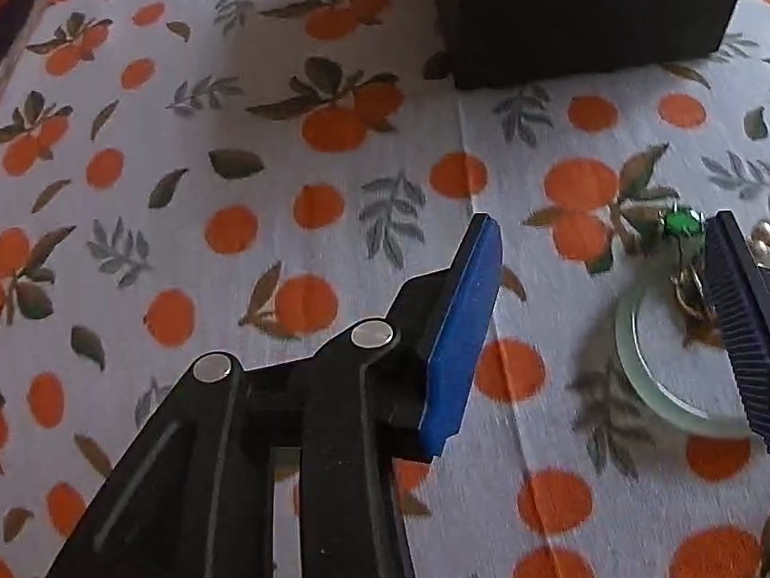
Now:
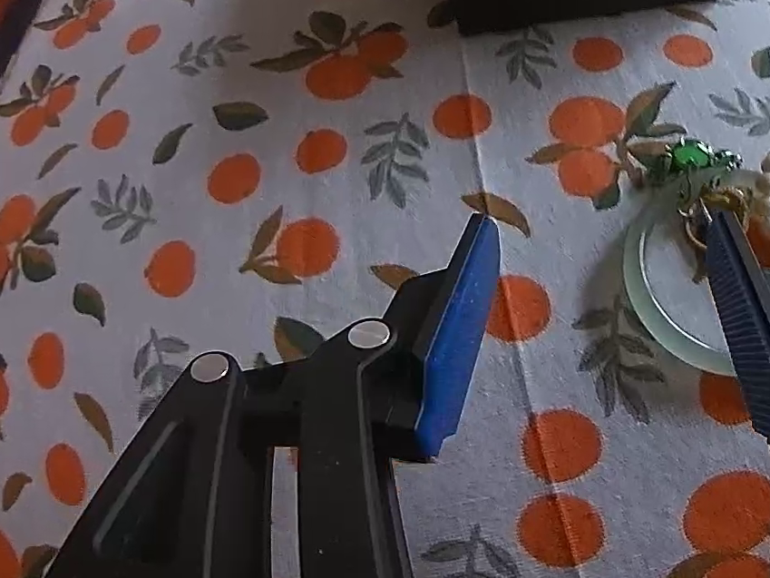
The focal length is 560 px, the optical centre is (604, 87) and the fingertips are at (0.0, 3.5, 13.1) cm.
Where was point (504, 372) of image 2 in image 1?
[500, 432]
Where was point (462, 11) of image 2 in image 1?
[459, 66]
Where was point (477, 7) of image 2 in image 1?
[474, 64]
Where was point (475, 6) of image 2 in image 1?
[472, 63]
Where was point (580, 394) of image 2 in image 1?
[573, 454]
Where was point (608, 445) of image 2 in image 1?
[598, 501]
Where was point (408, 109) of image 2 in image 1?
[405, 165]
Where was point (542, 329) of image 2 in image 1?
[537, 391]
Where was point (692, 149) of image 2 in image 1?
[684, 216]
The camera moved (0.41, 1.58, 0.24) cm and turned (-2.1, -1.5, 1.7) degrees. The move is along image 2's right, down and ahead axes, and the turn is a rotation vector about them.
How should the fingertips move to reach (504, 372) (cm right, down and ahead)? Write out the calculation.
Same point in image 1: (500, 432)
Lens distortion: too large to triangulate
Depth by eye ≈ 13.5 cm
Right of the camera ≈ -2.7 cm
Down from the camera ≈ 7.7 cm
Offset = (right, down, depth) - fingertips = (-2.7, 7.7, 13.5) - (0.0, 3.5, 13.1) = (-2.7, 4.2, 0.4) cm
Between the fingers? no
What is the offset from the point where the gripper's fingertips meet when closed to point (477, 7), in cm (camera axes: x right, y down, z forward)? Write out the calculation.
Same point in image 1: (474, 64)
Lens distortion: small
With the camera's turn undone = (474, 64) rotated by (2.1, 1.5, -1.7) degrees = (488, 47)
Shift in y = 47 - 7 = 40 px
Pixels from centre = 47 - 87 = -40 px
Depth = (focal length * move down - pixels from centre * move ahead) / shift = (560 * 1.58 - (-40) * 0.24) / 40 = (884.8 - (-9.6)) / 40 = 894.4 / 40 = 22.4 cm
Right of the camera ≈ -5.2 cm
Down from the camera ≈ -3.3 cm
Offset = (right, down, depth) - fingertips = (-5.2, -3.3, 22.4) - (0.0, 3.5, 13.1) = (-5.2, -6.8, 9.3) cm
Between the fingers? no
